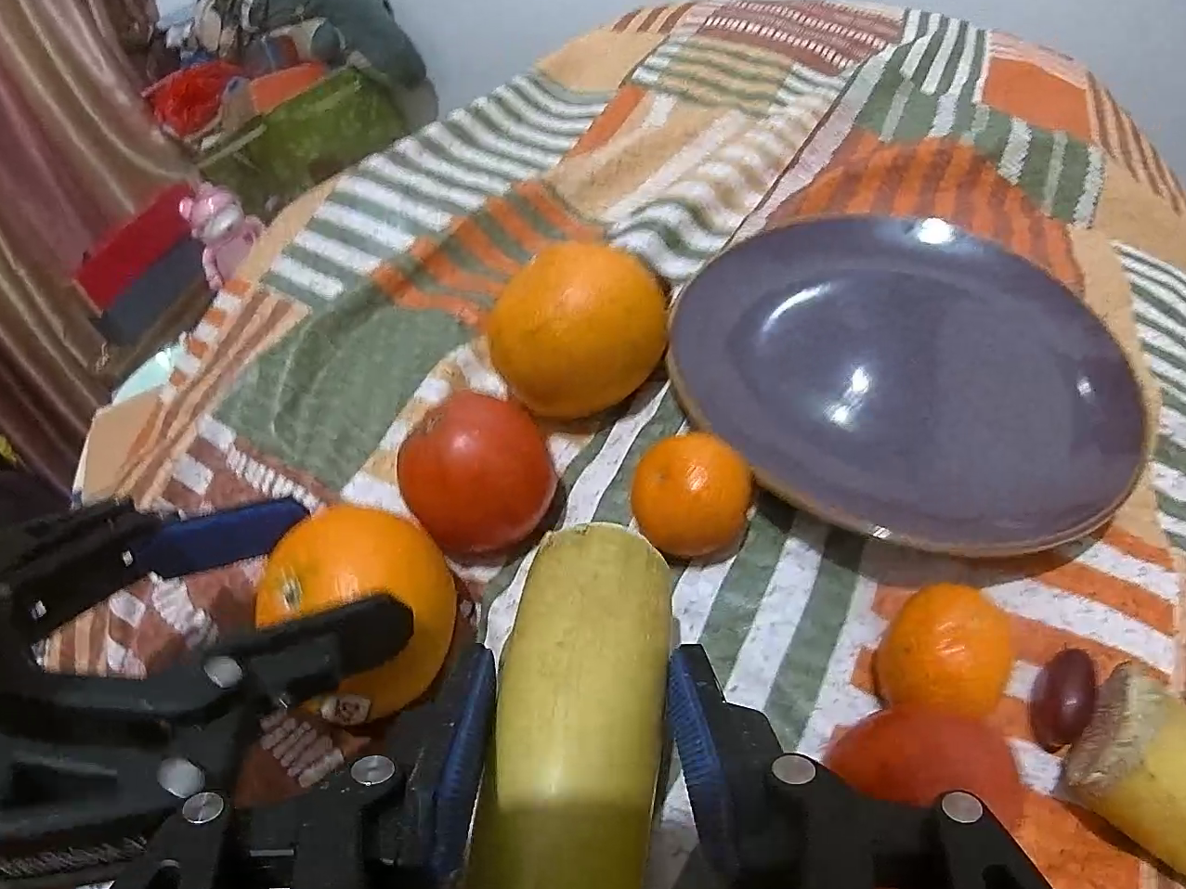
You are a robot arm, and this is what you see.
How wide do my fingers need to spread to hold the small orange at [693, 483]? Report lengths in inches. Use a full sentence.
The span of the small orange at [693, 483] from edge to edge is 1.3 in.
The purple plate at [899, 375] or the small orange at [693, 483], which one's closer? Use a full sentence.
Weighing the small orange at [693, 483] against the purple plate at [899, 375] for camera distance, the nearer is the small orange.
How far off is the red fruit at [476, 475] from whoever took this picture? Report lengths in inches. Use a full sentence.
Seen from the camera, the red fruit at [476, 475] lies at a depth of 6.3 in.
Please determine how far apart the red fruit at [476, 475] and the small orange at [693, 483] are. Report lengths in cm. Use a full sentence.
A string stretched from the red fruit at [476, 475] to the small orange at [693, 483] would measure 6.0 cm.
